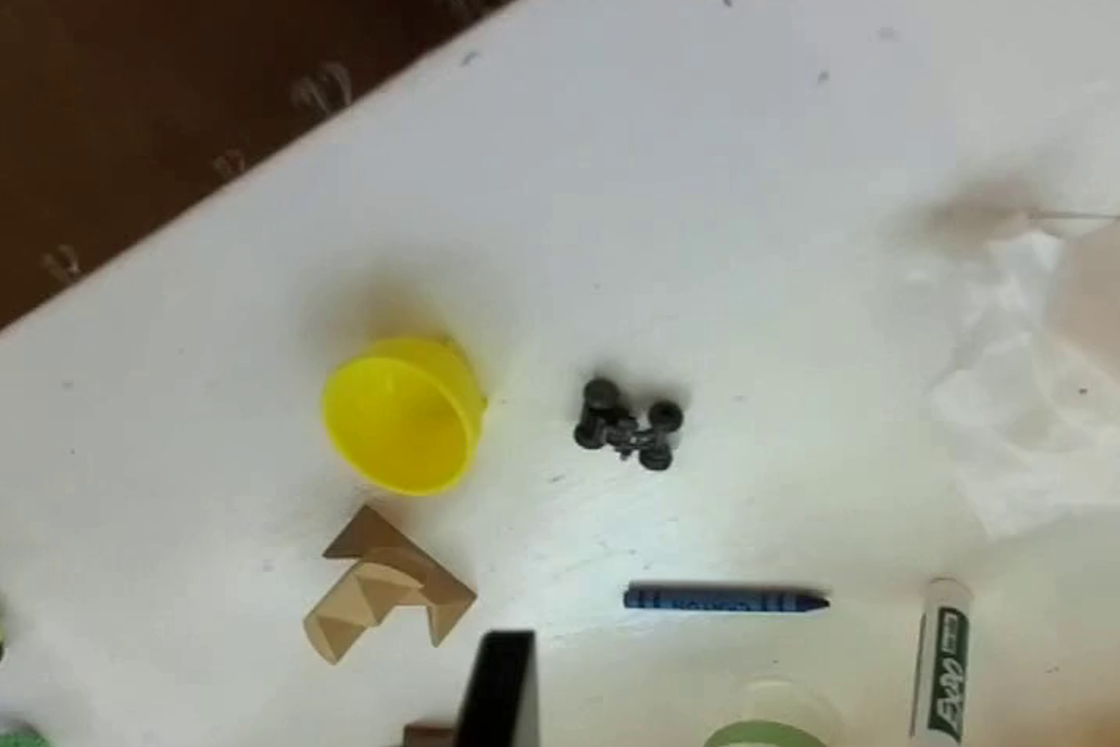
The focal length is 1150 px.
1. distance the blue crayon seen at [646, 598] and the yellow cup seen at [400, 396]
Use mm. Number only.
136
2. Not the length, the width: how wide is the yellow cup seen at [400, 396] in mm? Number only.
61
3. Compute the depth of the blue crayon seen at [646, 598] in camera coordinates. Use mm. Number only.
494
